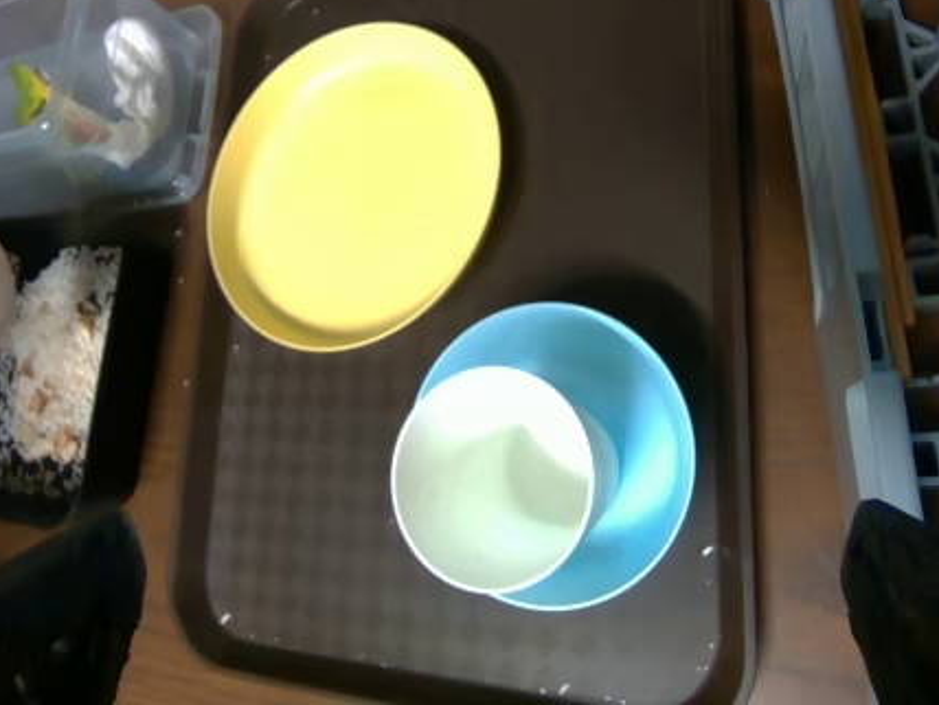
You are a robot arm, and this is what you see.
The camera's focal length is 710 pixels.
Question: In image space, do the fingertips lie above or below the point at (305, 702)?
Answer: above

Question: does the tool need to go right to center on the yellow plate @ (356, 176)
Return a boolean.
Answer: false

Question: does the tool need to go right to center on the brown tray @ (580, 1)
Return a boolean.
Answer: true

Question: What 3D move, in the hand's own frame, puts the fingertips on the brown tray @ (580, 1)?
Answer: right: 2.0 inches, up: 2.5 inches, forward: 13.0 inches

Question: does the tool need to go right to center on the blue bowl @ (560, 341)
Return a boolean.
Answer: true

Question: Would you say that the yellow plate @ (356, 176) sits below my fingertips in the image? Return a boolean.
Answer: false

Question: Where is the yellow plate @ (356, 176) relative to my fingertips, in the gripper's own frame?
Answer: left: 2.8 inches, down: 1.1 inches, forward: 12.7 inches

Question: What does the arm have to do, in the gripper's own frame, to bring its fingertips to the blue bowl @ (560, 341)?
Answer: right: 1.4 inches, down: 2.9 inches, forward: 8.1 inches

